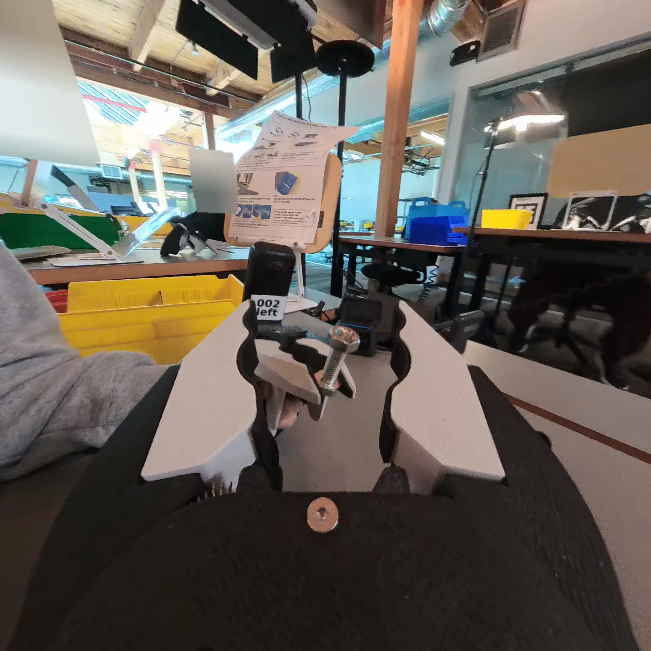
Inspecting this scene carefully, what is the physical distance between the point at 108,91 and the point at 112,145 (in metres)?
0.814

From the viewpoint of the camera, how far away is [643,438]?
31.7 centimetres

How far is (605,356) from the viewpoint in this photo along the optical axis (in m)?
1.715

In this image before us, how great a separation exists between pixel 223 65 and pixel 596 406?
6.589m

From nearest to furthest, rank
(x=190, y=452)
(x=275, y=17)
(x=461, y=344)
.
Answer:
1. (x=190, y=452)
2. (x=461, y=344)
3. (x=275, y=17)

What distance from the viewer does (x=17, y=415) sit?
0.791ft

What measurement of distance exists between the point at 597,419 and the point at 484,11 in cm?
453.8

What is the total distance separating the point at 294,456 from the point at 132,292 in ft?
1.535

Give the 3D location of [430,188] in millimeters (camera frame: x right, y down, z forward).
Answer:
(1598, -2076, 4145)

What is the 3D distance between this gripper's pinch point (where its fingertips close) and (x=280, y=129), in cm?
87.4

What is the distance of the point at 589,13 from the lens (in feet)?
7.978

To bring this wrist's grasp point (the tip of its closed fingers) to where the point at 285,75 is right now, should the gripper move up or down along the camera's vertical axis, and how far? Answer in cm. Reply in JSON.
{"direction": "up", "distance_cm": 70.9}

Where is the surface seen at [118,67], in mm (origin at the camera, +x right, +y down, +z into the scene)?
(-3460, -4298, 4558)

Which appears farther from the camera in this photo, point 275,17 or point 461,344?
point 275,17

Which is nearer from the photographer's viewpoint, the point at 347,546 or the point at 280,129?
the point at 347,546

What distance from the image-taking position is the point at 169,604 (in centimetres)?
4.0

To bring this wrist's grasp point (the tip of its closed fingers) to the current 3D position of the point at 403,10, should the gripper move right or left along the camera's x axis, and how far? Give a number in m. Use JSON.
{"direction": "right", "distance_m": 0.674}

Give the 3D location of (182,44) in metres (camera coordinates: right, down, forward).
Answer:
(-2.270, -4.456, 4.327)

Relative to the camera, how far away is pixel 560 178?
1212 mm

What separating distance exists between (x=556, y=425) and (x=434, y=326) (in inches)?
8.53

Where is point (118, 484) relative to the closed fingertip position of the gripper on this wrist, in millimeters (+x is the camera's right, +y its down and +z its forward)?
(-44, 47, -94)

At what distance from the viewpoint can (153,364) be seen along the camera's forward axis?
30.9 cm

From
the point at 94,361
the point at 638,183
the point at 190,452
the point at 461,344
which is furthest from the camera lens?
the point at 638,183

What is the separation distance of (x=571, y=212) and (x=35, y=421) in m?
2.111

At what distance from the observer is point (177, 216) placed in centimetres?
84.6

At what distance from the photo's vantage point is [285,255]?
10.43 inches

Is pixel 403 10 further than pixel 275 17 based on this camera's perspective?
Yes
